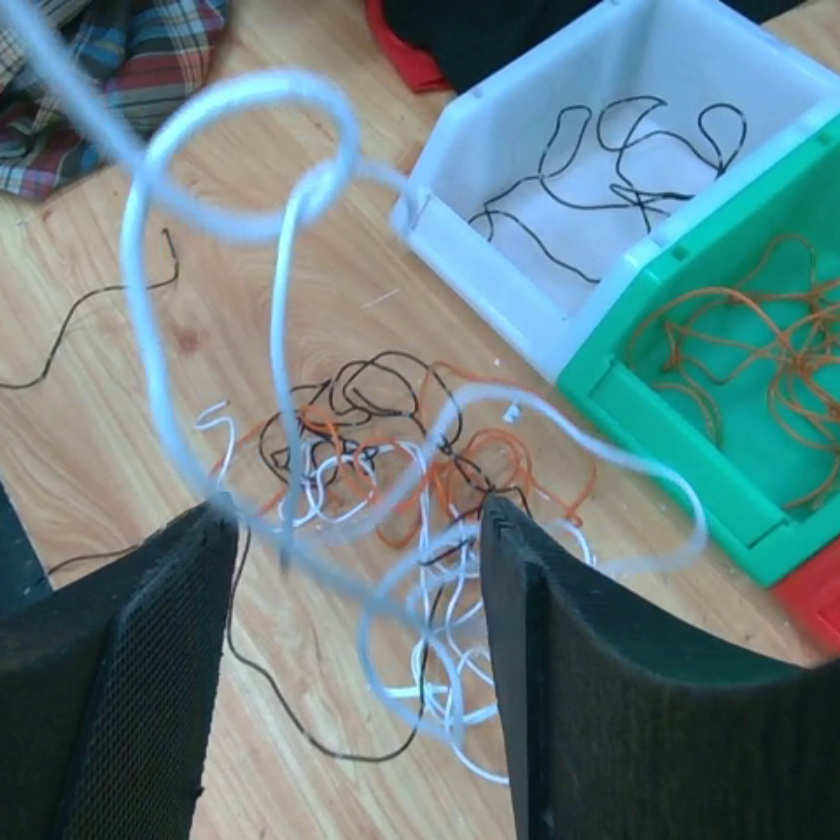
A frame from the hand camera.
To protect a centred gripper from the white bin seen at (678, 51), on which side should a bumper pad go, right or left?
Answer:
Right
To slide the white bin seen at (678, 51) away from the centre of the photo, which side of it should you push on, right or left?
Answer:
Left
